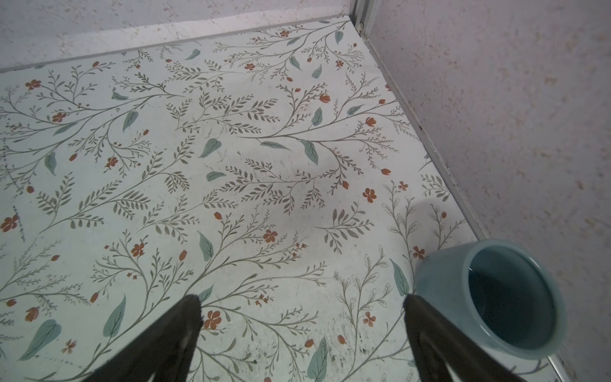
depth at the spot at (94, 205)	24.3 cm
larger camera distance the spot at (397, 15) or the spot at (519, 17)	The spot at (397, 15)
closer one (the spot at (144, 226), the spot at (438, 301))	The spot at (438, 301)
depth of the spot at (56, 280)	21.3 cm
